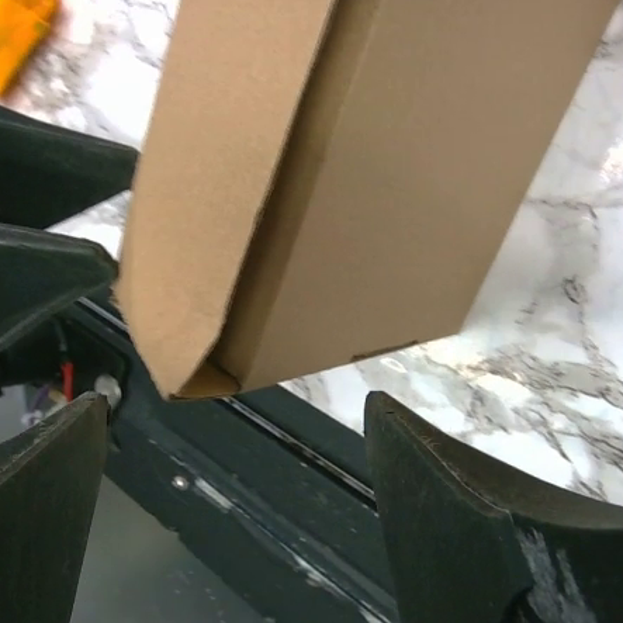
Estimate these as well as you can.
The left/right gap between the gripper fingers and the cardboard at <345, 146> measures 2.7 centimetres right.
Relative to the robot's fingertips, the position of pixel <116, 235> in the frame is higher.
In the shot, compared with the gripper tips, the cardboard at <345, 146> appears higher.
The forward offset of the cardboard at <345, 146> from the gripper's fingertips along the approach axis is 3.6 centimetres.
